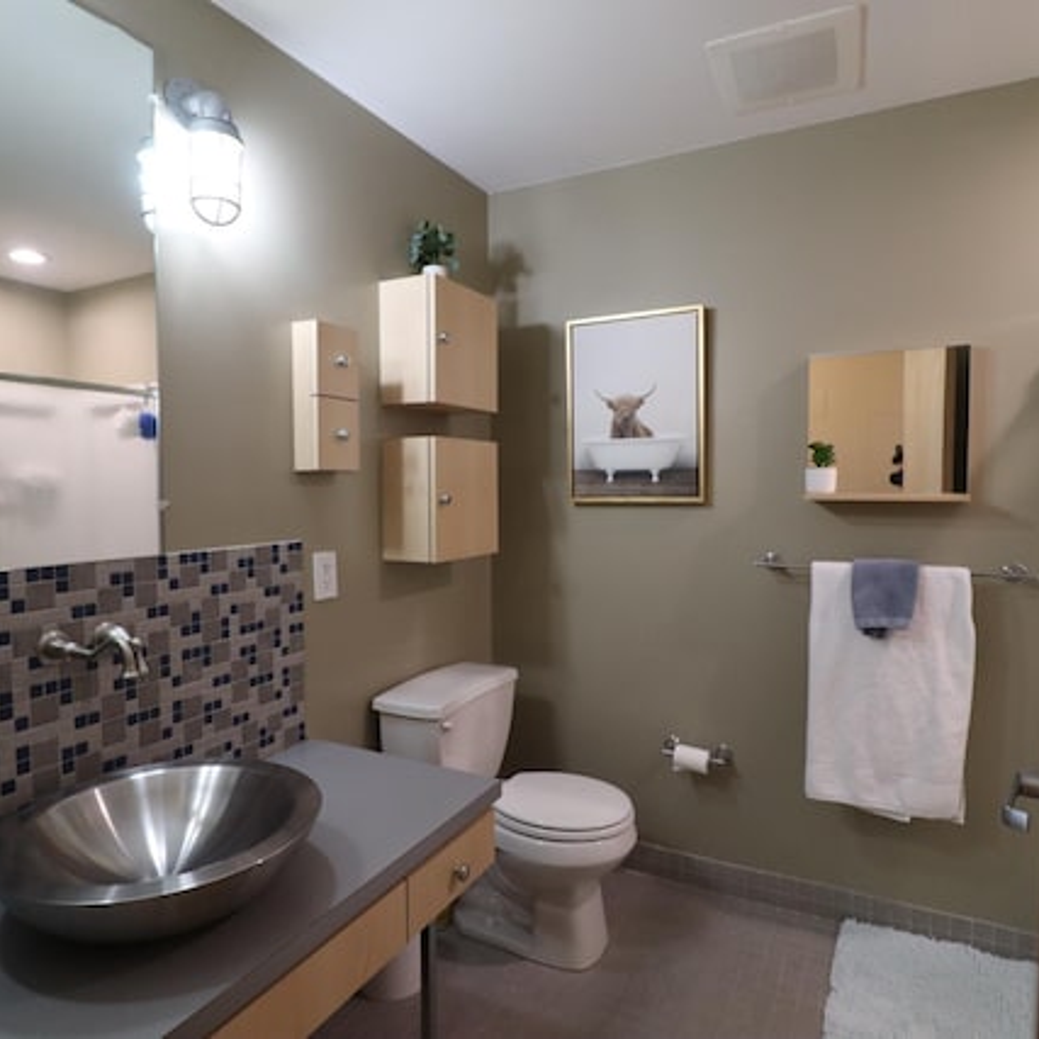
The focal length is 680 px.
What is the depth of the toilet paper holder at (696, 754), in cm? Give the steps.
Opposite edges: (661, 750), (732, 764)
Real size ≈ 24.9 cm
Apparent size = sqrt((732 - 661)^2 + (764 - 750)^2) = 72 px
Depth = focal length * real size / apparent size = 680 * 24.9 / 72 = 235.2 cm
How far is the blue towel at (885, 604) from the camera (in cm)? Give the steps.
Opposite edges: (884, 559), (884, 638)
Real size ≈ 23.2 cm
Apparent size = 638 - 559 = 79 px
Depth = focal length * real size / apparent size = 680 * 23.2 / 79 = 199.7 cm
